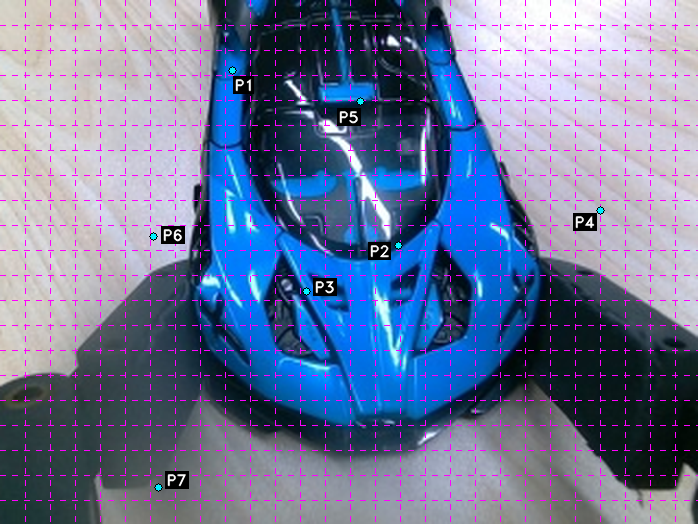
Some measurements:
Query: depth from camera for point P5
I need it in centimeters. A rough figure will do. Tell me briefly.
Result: It's roughly 8 cm from the lens.
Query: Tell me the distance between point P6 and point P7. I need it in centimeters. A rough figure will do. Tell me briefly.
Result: It's about 6 cm.
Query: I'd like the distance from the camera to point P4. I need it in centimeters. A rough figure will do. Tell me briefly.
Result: I'd estimate 13 cm.
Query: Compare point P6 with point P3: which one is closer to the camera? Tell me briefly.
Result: I'd say point P3.
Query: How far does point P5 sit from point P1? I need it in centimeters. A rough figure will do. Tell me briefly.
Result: Close to 3 cm.
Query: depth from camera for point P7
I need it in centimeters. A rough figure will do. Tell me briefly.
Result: Looks like 9 cm.
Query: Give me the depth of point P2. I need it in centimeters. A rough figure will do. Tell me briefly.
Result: Roughly 8 cm from the viewpoint.
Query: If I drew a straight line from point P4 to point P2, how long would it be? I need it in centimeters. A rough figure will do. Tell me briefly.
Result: They're about 8 cm apart.
